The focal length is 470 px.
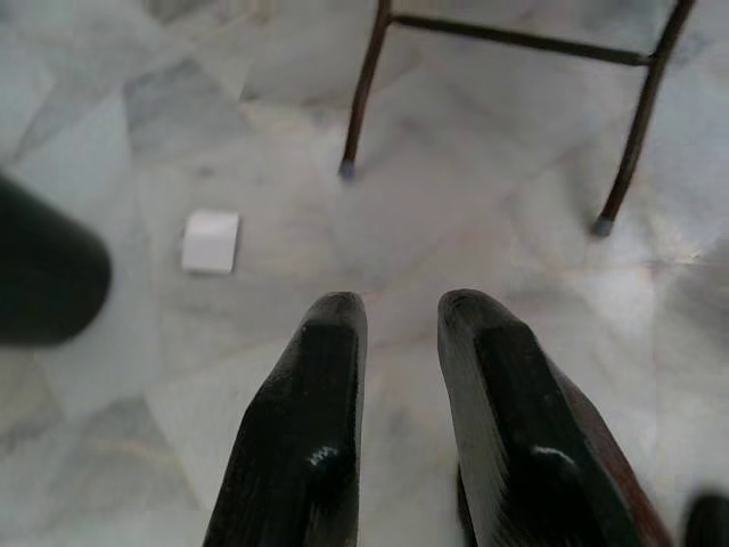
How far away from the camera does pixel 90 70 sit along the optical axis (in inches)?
35.79

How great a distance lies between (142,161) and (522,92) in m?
0.69

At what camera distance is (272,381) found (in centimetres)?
6.6

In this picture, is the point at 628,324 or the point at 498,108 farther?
the point at 498,108

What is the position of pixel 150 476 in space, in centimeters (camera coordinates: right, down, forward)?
(-33.2, 30.6, 70.9)

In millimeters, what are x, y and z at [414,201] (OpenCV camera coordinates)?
(74, -123, 778)

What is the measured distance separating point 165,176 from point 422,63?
0.50 meters

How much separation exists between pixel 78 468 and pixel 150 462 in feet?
0.43

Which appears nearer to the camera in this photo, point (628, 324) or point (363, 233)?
point (628, 324)

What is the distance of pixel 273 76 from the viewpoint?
853mm

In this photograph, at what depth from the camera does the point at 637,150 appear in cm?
63.7

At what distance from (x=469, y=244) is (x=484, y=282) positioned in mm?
67

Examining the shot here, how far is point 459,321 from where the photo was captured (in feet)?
0.27

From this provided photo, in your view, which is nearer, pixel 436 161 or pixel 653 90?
pixel 653 90

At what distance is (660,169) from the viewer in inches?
28.67

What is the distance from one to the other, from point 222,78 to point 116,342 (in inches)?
20.08

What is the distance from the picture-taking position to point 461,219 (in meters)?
0.76

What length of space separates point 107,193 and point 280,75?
1.242 ft

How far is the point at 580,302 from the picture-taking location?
27.01 inches

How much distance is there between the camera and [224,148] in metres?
0.83

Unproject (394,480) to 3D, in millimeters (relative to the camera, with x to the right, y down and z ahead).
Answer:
(35, 286, 654)
